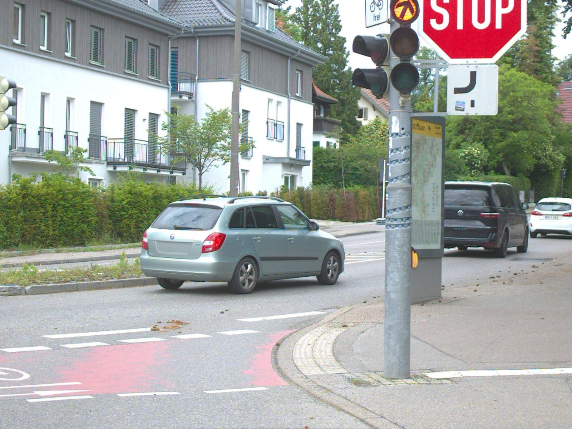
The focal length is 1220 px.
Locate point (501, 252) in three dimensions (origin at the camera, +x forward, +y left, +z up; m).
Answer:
(30.67, -5.37, -0.93)

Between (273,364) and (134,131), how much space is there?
40.8m

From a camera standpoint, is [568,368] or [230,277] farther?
[230,277]

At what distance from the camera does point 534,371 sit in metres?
10.7

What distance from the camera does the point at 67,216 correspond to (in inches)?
1369

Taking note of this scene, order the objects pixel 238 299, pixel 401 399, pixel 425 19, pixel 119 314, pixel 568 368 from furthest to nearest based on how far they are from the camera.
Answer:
pixel 238 299 → pixel 119 314 → pixel 568 368 → pixel 425 19 → pixel 401 399

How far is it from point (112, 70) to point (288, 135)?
18.7 metres

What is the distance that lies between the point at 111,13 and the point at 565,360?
133 feet

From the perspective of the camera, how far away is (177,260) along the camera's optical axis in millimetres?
18106

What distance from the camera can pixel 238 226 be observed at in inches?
730

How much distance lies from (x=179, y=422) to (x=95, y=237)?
92.1 ft

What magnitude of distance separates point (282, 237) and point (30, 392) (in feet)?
33.2

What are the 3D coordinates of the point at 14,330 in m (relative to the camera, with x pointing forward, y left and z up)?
(13.53, 3.01, -1.27)

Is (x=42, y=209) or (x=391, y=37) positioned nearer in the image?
(x=391, y=37)

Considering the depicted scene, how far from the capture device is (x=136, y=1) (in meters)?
51.7

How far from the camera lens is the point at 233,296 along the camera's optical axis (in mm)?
18360

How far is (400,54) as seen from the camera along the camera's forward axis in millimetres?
10318

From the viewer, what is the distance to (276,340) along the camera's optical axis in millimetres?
13226

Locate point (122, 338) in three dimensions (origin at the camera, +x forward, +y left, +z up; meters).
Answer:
(12.97, 1.74, -1.30)

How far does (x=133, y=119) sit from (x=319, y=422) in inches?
1723

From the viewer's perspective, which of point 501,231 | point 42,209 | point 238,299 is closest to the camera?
point 238,299

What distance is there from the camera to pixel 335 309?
16.7 m
